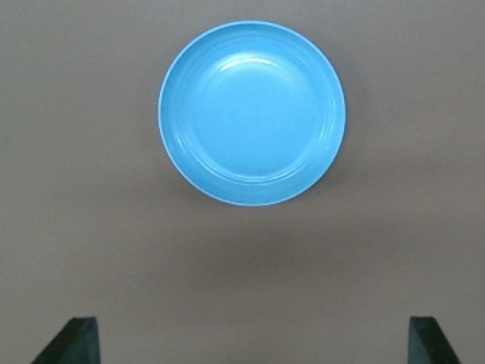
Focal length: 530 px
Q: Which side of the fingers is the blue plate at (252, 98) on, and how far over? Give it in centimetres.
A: Probably 2.9 cm left.
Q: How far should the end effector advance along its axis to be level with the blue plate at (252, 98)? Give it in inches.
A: About 16.2 in.
